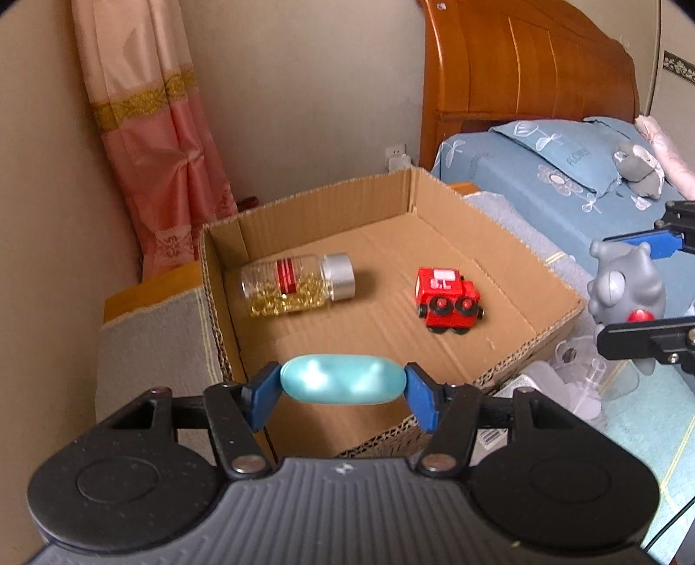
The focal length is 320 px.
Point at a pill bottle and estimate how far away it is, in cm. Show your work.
Location: (276, 287)
Edges: (243, 292), (353, 275)
Apparent span = √((353 - 243)² + (292 - 275)²) = 111 px
Actual span ≈ 9.1 cm
Distance = focal length · actual span / apparent span = 320 · 9.1 / 111 = 26.2 cm
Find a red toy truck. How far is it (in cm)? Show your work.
Location: (447, 299)
Edges: (448, 329), (450, 269)
Apparent span = √((450 - 448)² + (329 - 269)²) = 60 px
Actual span ≈ 5.0 cm
Distance = focal length · actual span / apparent span = 320 · 5.0 / 60 = 26.7 cm
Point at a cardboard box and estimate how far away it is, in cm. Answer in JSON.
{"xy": [399, 222], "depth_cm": 37.7}
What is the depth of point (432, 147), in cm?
96.2
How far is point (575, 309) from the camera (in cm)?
19.0
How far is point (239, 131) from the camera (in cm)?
84.1
